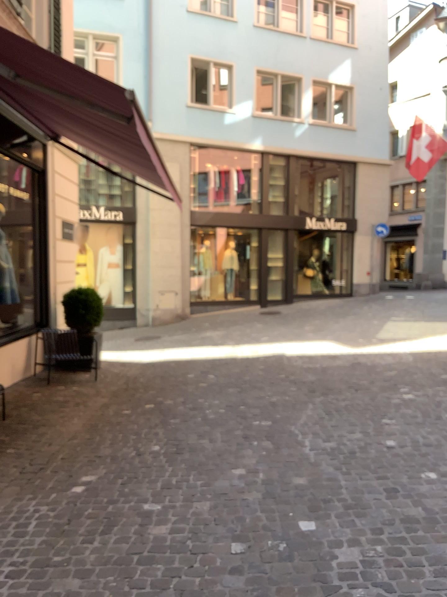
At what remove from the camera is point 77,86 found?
3555 mm

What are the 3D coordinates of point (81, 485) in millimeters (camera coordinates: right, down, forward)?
(-993, 1305, 3486)

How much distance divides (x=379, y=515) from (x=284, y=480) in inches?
28.9

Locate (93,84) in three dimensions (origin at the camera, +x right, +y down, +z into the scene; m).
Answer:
(-0.93, -1.50, 3.55)

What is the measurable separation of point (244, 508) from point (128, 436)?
1815 mm

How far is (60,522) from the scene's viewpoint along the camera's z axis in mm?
2943

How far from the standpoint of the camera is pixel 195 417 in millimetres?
4934

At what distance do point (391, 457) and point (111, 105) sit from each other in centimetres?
327

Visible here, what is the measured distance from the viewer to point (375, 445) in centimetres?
397

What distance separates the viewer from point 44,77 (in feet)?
11.8

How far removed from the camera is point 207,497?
3.19 meters

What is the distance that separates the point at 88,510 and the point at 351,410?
2.76 metres

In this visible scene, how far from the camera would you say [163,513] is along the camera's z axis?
300cm

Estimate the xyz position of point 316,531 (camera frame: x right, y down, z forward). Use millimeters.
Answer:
(492, 1251, 2678)

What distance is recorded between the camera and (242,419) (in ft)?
15.6

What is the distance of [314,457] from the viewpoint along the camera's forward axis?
3.78 m
